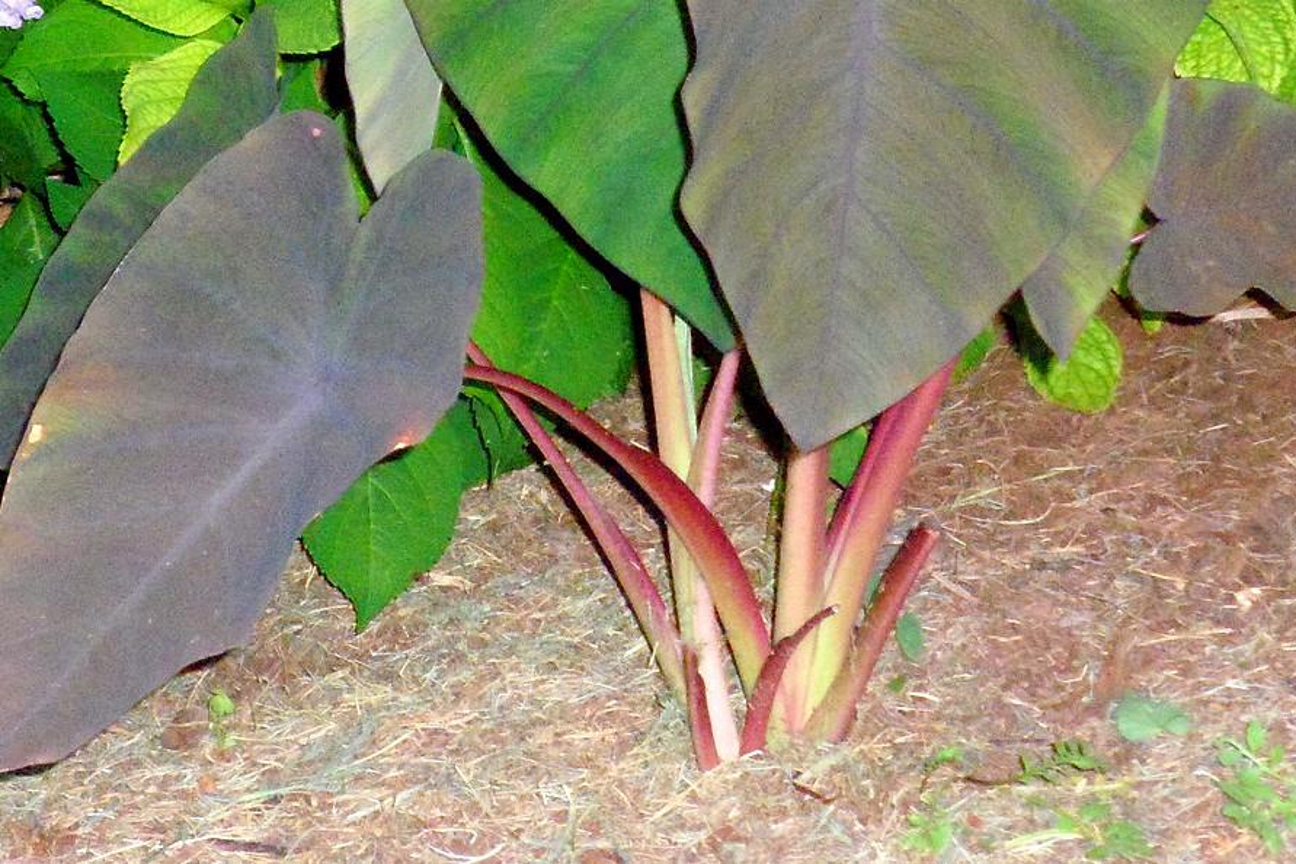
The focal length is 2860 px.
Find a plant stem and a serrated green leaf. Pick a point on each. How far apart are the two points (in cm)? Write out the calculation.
Plant stem: pixel (680, 560), depth ≈ 166.9 cm
Serrated green leaf: pixel (547, 301), depth ≈ 176.7 cm
Offset across the image ≈ 16.7 cm
Depth offset = 176.7 − 166.9 = 9.8 cm
Total distance = √(offset across the image² + depth offset²) = √(16.7² + 9.8²) = 19.4 cm
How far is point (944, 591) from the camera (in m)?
1.80
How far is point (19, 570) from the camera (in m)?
1.34
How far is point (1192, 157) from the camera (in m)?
1.54
